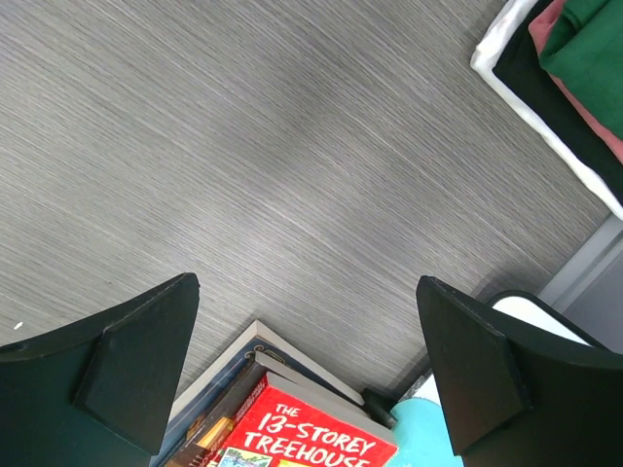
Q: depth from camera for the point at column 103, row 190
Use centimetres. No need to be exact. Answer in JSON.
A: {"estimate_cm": 27}
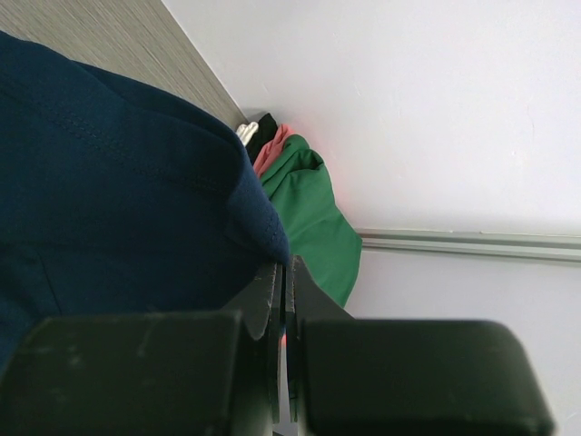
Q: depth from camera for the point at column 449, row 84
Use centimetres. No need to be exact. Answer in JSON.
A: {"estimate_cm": 35}
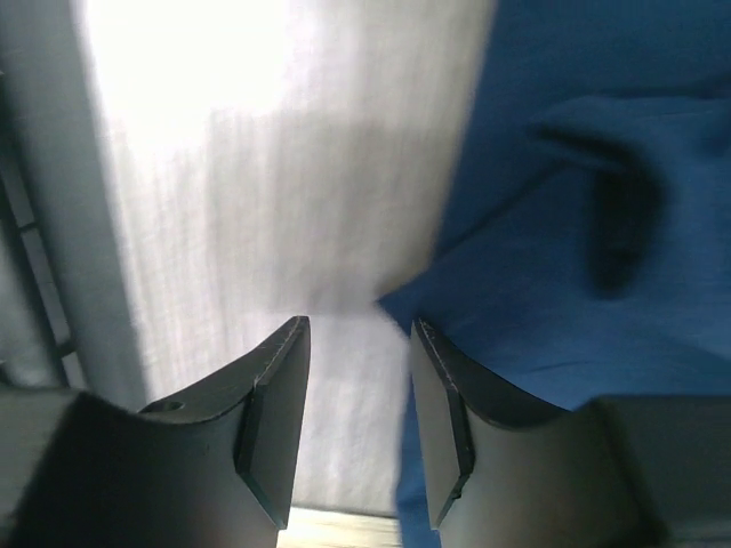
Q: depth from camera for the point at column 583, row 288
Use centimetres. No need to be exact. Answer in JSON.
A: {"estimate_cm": 14}
